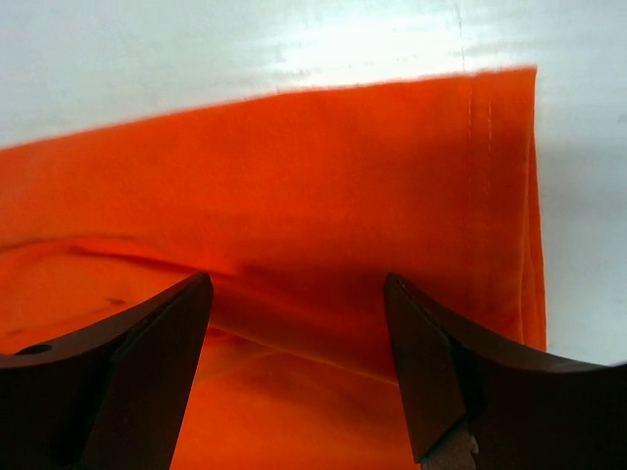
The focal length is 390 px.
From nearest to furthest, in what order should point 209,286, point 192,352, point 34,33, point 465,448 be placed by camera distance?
point 465,448, point 192,352, point 209,286, point 34,33

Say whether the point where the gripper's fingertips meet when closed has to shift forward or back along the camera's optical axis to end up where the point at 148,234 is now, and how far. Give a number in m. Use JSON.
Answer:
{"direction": "forward", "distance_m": 0.022}

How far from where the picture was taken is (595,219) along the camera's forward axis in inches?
5.29

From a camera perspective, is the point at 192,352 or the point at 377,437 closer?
the point at 192,352

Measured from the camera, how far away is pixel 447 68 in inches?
5.26

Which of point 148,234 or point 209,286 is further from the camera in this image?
point 148,234

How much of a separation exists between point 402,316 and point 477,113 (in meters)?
0.074

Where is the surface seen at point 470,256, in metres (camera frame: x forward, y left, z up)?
(0.139, -0.057, -0.005)

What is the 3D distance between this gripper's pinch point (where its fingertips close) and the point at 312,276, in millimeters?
10

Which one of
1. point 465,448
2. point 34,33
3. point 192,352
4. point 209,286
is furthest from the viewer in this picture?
point 34,33

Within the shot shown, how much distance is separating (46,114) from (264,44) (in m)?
0.114

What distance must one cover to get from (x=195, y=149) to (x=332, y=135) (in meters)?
0.058

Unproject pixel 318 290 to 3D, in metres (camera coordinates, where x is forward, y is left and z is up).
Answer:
(0.160, -0.002, -0.021)

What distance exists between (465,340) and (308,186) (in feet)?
0.285

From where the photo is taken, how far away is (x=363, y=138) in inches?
5.60

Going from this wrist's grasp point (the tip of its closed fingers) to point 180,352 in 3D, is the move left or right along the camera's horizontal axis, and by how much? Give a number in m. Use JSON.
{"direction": "left", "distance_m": 0.034}

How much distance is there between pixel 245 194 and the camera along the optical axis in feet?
0.516

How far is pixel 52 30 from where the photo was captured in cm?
16.8

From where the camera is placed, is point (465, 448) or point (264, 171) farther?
point (264, 171)

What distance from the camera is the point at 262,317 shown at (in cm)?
16.7

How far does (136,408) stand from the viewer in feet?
0.288

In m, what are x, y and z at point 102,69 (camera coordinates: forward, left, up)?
(0.167, 0.093, 0.076)

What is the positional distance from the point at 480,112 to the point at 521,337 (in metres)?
0.083

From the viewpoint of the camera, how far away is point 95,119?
0.573 ft

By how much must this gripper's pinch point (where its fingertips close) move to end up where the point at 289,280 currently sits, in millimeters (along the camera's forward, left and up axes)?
(12, 4, 0)

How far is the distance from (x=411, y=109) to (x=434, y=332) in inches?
3.24

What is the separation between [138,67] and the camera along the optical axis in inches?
6.40
